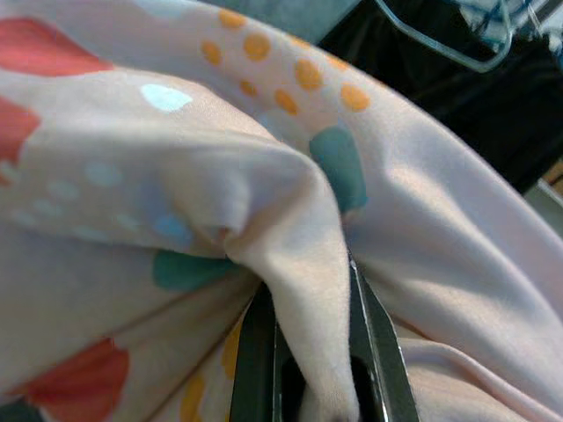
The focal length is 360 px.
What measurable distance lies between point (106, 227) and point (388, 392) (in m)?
0.07

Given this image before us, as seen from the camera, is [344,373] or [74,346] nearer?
[344,373]

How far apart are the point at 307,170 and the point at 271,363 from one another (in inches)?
1.43

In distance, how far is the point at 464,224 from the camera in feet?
0.29

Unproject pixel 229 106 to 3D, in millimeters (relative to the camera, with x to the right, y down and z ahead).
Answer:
(-12, -22, 78)

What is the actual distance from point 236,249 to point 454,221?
53 mm

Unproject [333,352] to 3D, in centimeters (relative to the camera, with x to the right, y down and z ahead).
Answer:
(0.9, 2.5, 6.2)

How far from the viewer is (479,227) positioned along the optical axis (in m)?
0.10

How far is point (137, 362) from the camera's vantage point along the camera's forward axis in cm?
9.2

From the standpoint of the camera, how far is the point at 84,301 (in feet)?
0.29

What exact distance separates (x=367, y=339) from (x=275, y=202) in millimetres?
31

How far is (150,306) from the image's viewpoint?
8.9cm

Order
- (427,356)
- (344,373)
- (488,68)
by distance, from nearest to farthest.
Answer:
(344,373) < (427,356) < (488,68)

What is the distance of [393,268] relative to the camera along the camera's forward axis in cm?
9.0

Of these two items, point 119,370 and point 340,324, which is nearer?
point 340,324

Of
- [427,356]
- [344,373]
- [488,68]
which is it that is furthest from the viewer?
[488,68]

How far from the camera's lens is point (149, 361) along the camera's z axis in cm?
9.2

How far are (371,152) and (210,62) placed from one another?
0.147 ft

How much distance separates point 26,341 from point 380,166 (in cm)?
9.7

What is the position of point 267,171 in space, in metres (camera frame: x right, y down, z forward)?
(-0.003, -0.007, 0.069)

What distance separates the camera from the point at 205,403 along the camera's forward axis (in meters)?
0.09

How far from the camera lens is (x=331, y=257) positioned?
67mm

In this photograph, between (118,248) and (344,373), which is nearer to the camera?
(344,373)
